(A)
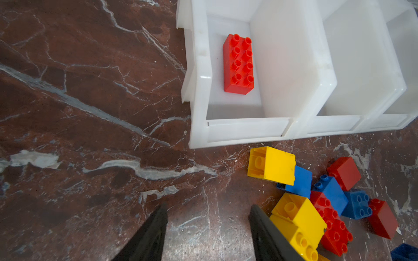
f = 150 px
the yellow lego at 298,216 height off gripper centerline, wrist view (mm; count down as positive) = +58
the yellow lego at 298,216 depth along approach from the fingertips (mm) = 37
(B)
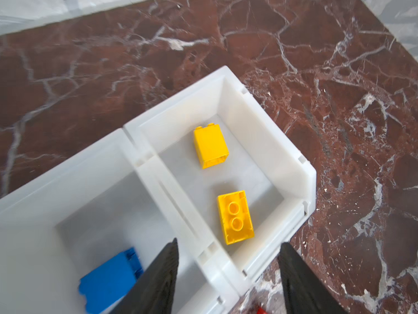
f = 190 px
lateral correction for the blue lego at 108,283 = left
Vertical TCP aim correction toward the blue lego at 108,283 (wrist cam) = down
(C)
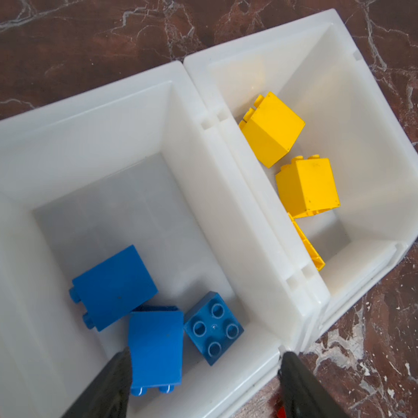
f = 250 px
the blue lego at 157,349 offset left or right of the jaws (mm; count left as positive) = +27
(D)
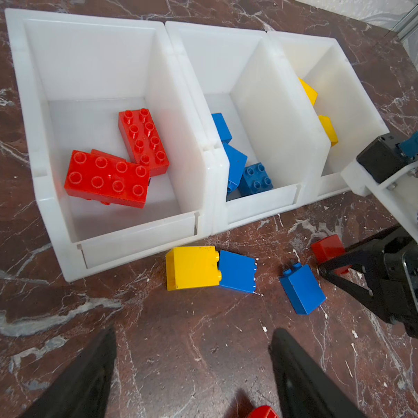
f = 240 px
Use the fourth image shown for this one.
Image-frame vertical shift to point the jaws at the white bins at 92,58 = up
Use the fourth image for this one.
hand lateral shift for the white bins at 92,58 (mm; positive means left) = +88
